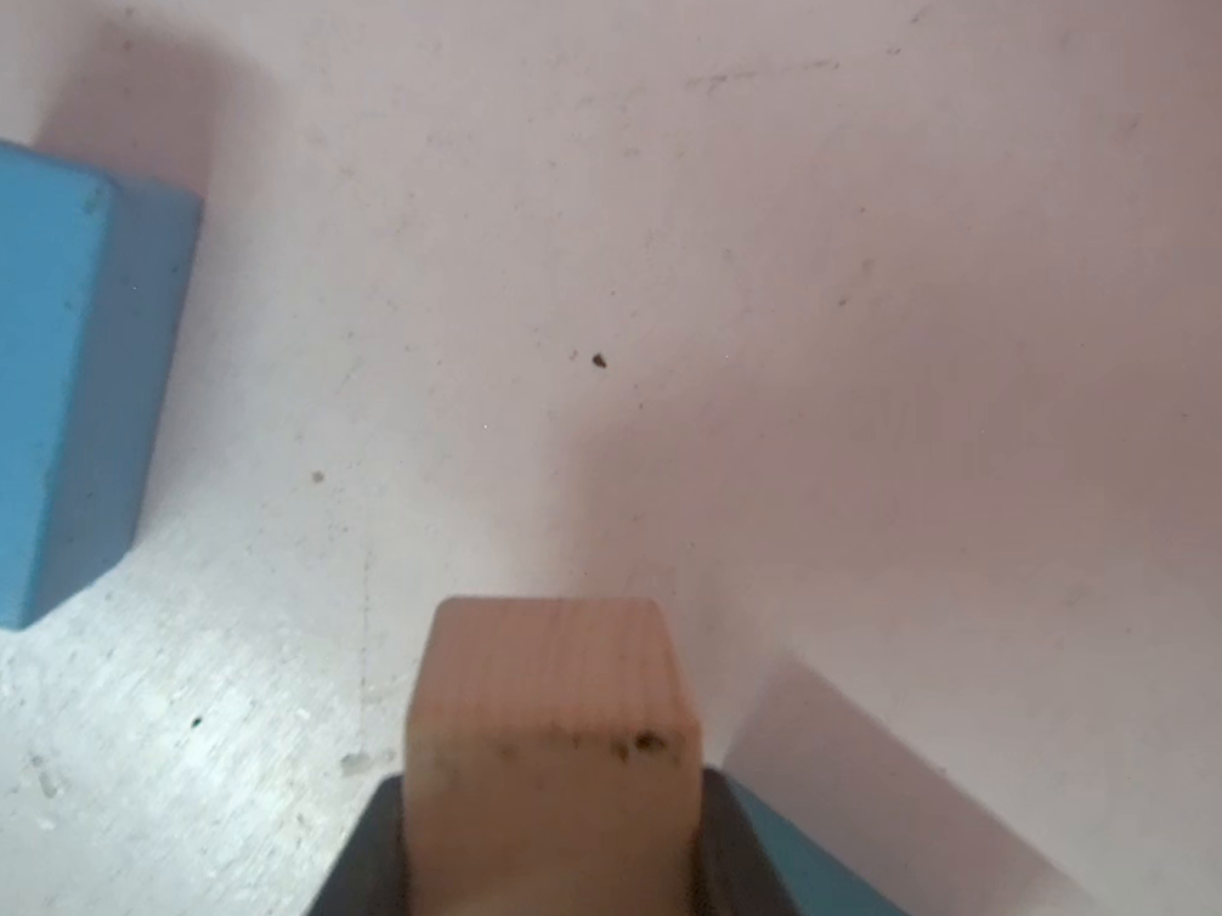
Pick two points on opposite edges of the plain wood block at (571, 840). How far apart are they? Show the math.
Physical size ≈ 2.7 cm
Edges: (405, 840), (694, 840)
Apparent size = 694 - 405 = 289 px
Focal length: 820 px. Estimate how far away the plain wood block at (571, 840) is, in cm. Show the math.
Distance = focal length × physical size / apparent size = 820 × 2.7 / 289 = 7.7 cm
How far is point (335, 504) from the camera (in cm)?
13.4
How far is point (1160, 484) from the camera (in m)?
0.14
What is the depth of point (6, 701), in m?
0.14
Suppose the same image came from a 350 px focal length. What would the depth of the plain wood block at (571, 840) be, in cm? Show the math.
Distance = focal length × physical size / apparent size = 350 × 2.7 / 289 = 3.3 cm
